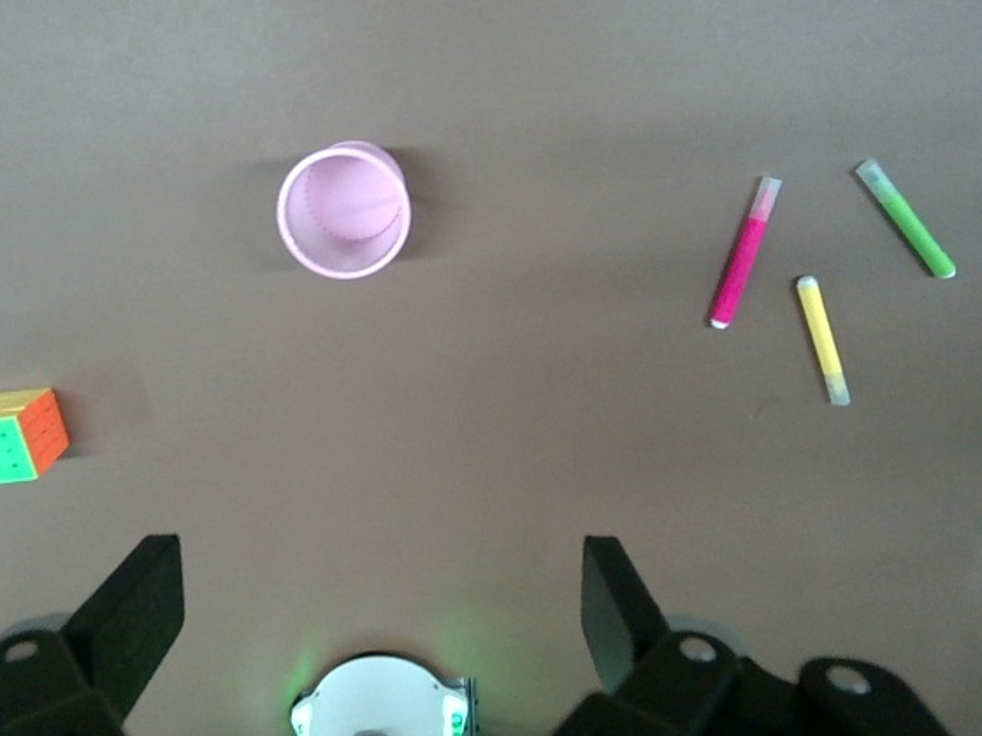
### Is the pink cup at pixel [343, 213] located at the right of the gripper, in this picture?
no

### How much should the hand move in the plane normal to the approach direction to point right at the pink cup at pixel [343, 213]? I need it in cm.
It's 5.6 centimeters left and 11.6 centimeters up in the gripper's frame.

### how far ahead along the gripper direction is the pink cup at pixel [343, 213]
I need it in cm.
Roughly 40.2 centimeters ahead of the tips.

